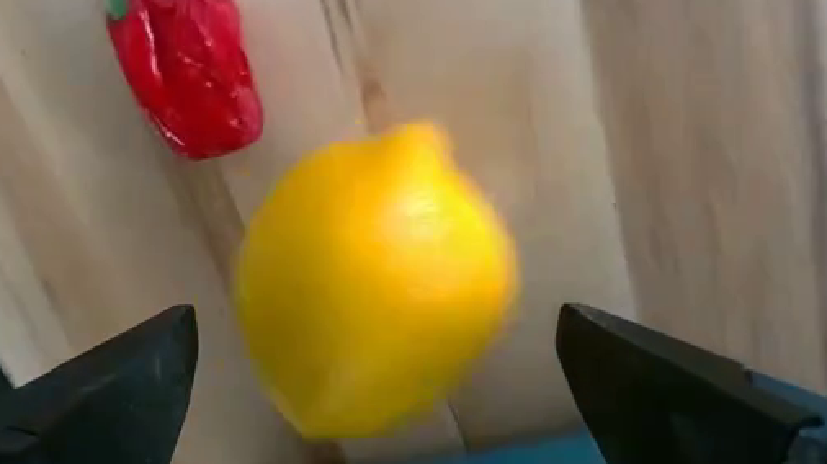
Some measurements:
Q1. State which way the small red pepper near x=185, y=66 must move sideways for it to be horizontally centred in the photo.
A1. Right

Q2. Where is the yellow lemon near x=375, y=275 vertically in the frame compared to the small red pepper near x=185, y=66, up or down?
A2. Down

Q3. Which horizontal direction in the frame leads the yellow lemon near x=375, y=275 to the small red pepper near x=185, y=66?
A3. Left

